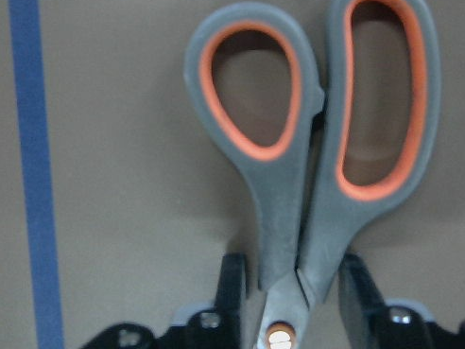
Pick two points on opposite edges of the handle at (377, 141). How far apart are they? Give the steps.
True size ≈ 3.6 cm
Opposite edges: (325, 135), (431, 148)
Size in the image = √((431 − 325)² + (148 − 135)²) = 107 px
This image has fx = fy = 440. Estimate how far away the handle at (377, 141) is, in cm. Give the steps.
Distance = focal length × true size / size in the image = 440 × 3.6 / 107 = 14.8 cm
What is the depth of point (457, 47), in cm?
14.2
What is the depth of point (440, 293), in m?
0.15
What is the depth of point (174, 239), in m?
0.15
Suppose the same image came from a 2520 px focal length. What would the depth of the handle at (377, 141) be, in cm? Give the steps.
Distance = focal length × true size / size in the image = 2520 × 3.6 / 107 = 84.8 cm
